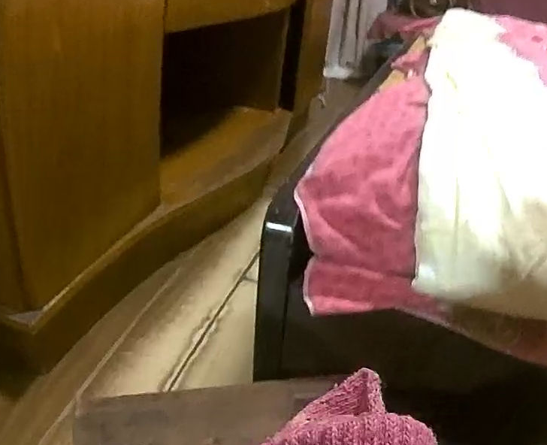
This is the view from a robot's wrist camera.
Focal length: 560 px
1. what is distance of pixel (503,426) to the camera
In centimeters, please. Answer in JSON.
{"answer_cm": 45.2}
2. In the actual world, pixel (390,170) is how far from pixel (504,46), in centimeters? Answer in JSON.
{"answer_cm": 74.2}
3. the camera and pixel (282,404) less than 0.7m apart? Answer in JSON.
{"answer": true}
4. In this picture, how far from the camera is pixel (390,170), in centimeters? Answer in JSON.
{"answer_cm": 46.3}
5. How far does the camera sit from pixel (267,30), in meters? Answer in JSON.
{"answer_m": 1.398}
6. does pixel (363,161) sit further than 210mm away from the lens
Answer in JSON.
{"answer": true}
